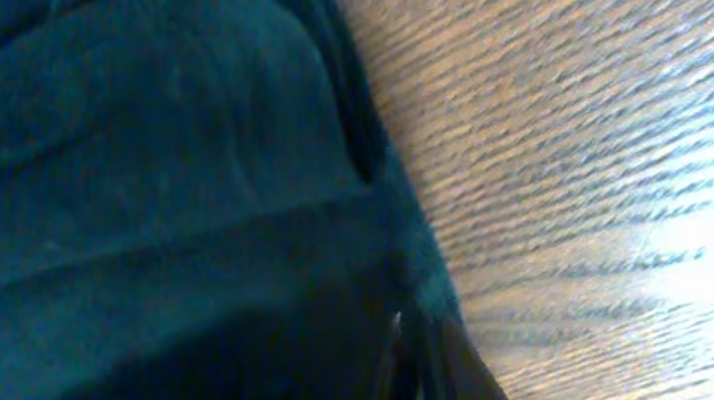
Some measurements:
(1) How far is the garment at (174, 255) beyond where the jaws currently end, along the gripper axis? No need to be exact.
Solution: 0.03 meters
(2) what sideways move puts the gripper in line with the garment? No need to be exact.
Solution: 0.06 meters to the left
